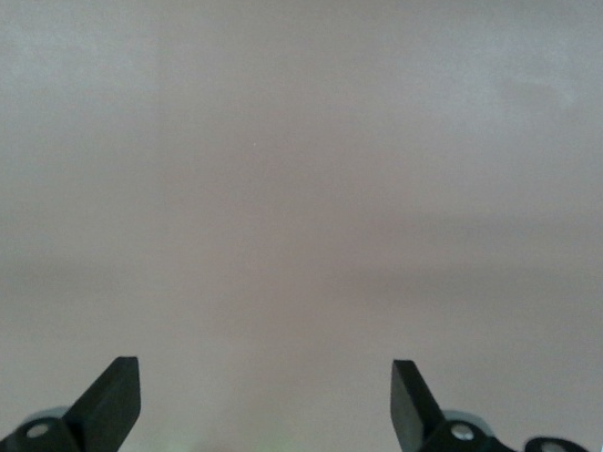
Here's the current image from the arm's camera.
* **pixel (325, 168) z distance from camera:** 59.8 centimeters
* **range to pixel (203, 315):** 64.4 centimeters
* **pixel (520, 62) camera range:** 57.7 centimeters
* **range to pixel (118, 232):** 60.2 centimeters
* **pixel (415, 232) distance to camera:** 63.2 centimeters
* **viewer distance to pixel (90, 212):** 59.1 centimeters
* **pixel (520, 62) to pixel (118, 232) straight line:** 60.5 centimeters
